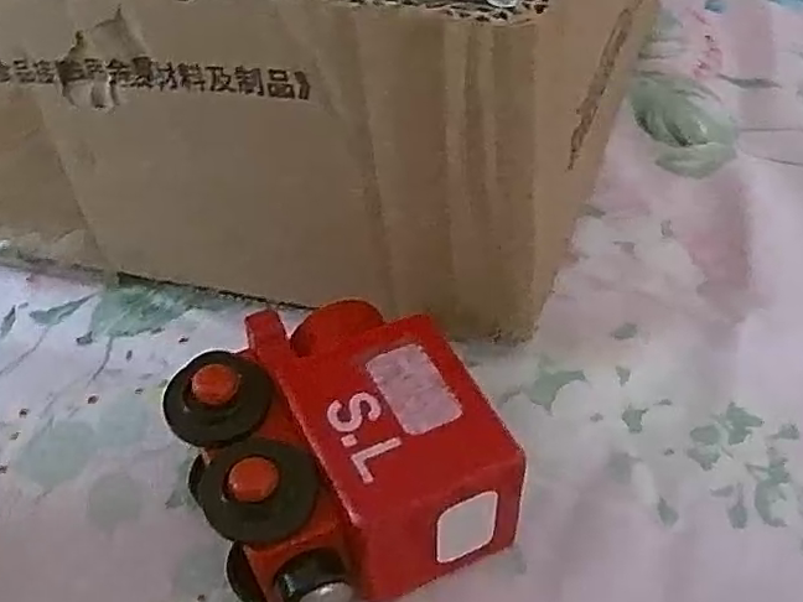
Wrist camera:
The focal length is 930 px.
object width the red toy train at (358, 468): 4.8 cm
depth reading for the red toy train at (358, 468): 14.0 cm
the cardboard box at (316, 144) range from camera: 14.6 cm
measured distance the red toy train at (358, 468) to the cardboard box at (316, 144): 5.5 cm
